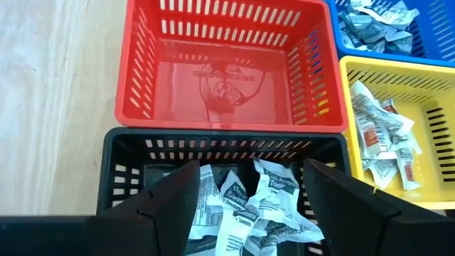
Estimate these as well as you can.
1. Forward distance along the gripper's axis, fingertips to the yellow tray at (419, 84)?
11.6cm in the pointing direction.
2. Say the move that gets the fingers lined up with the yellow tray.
Roughly 16.6cm to the right and 2.1cm up.
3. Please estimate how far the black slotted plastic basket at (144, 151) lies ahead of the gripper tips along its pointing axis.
Around 4.5cm to go.
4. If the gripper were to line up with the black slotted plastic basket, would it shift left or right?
Left.
